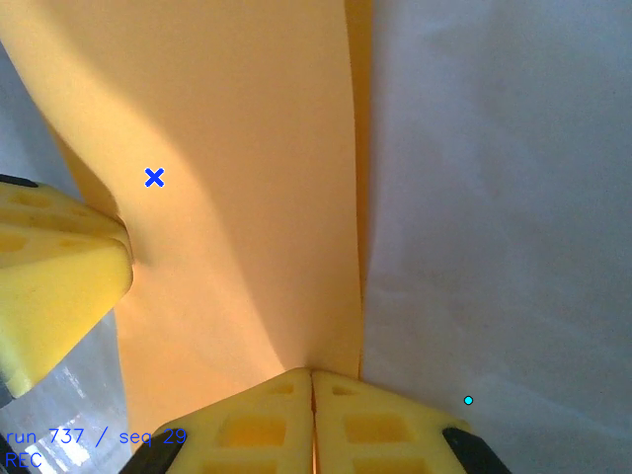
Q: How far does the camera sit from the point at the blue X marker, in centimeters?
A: approximately 10.1 cm
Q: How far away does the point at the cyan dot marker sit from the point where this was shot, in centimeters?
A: approximately 7.1 cm
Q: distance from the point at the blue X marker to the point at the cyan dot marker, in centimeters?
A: approximately 8.9 cm
